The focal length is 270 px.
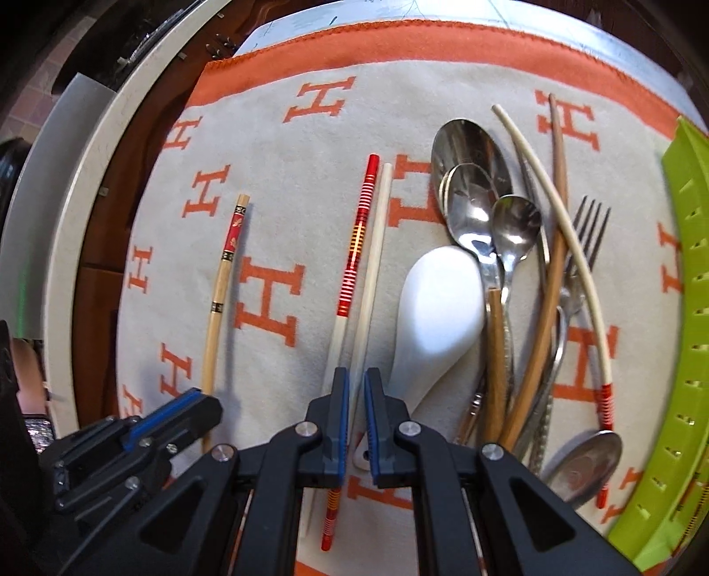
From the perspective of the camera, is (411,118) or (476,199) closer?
(476,199)

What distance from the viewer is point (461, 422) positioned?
108 mm

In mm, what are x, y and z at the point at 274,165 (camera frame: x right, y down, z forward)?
(-52, -90, 152)

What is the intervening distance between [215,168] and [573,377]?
0.266 metres

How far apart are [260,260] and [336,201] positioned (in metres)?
0.055

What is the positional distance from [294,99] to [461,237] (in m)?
0.161

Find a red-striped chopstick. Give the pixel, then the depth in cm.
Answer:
(355,248), 12.8 cm

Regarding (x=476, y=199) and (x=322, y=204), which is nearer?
(x=476, y=199)

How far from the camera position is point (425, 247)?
0.393 ft

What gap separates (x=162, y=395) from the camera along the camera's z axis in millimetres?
172

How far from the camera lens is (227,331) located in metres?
0.152

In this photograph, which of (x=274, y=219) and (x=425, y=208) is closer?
(x=425, y=208)

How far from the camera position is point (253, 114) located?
0.167 meters

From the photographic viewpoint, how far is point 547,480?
8.8cm

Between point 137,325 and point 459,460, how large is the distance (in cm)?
26.4

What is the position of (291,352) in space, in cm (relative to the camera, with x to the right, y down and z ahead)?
(-3.3, 2.4, 13.6)

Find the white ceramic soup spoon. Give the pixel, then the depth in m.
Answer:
(439,301), 0.103 m

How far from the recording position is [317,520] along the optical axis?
12.4 cm

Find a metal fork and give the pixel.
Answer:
(587, 231)

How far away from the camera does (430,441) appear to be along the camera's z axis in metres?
0.071
